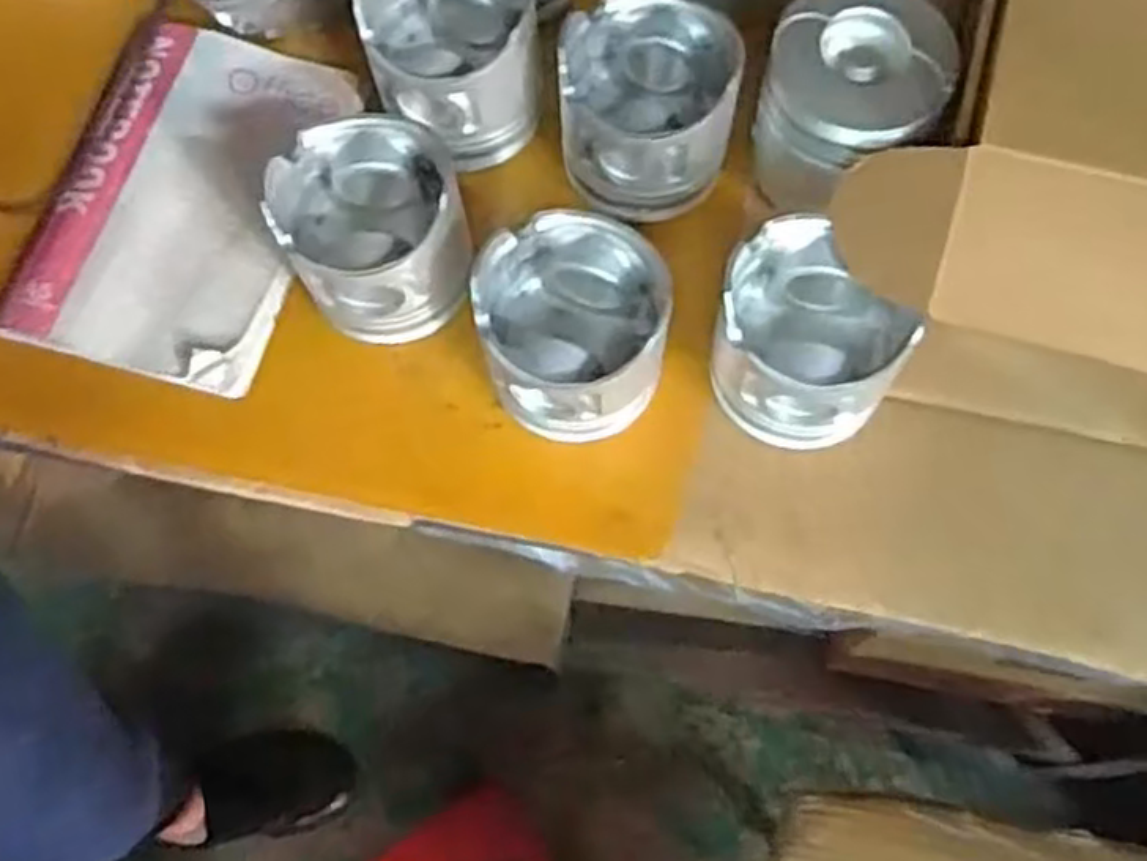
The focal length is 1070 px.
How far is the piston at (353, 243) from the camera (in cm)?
54.7
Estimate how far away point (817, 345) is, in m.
0.49
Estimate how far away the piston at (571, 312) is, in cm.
53.2
